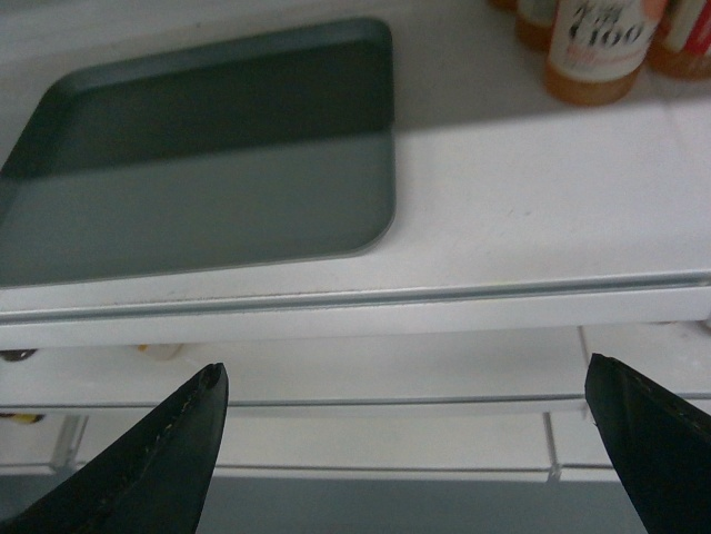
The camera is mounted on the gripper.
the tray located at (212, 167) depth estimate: 34.9 centimeters
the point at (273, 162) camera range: 33.5 centimeters
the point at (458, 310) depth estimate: 26.3 centimeters
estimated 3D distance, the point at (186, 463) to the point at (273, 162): 28.3 centimeters
